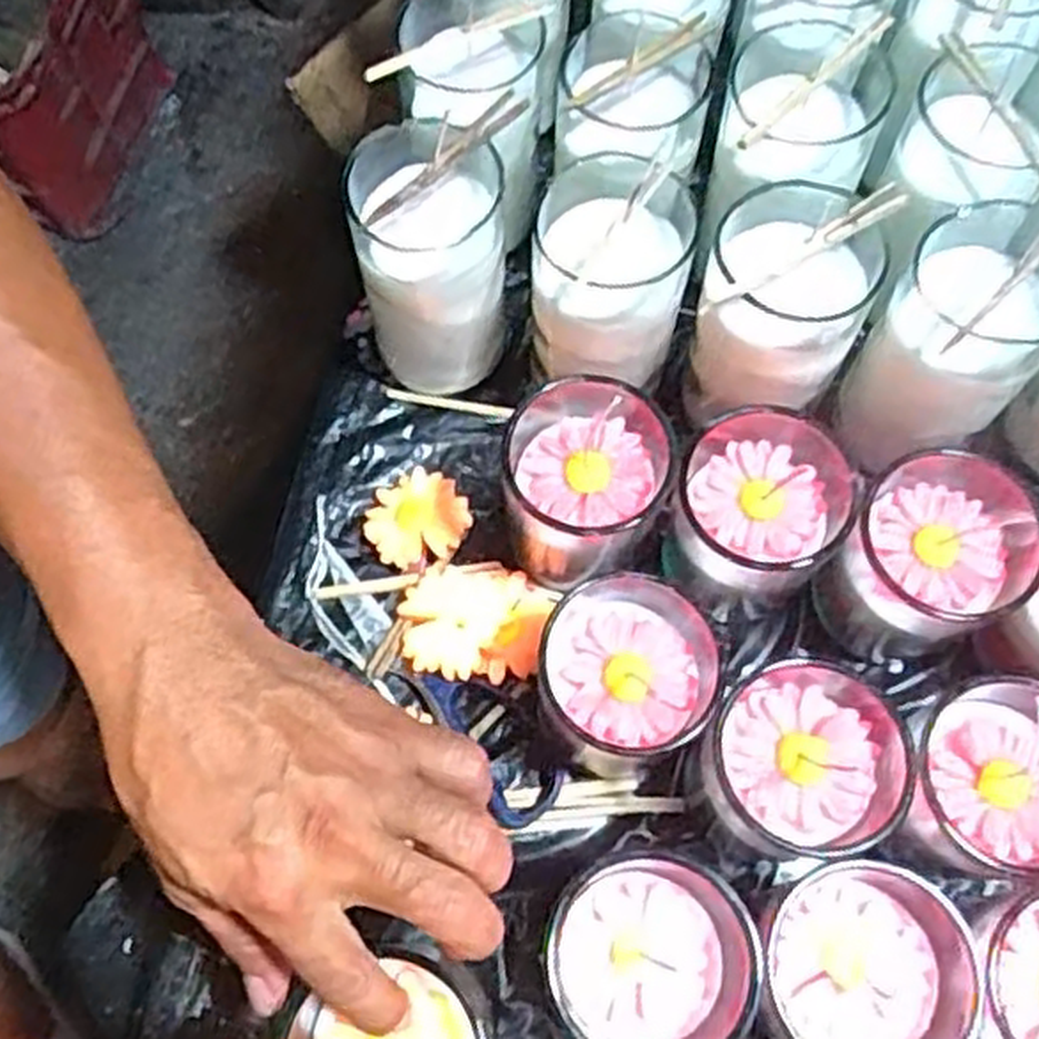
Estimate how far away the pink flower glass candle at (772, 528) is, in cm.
45.2
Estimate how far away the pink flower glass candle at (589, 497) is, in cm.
45.6
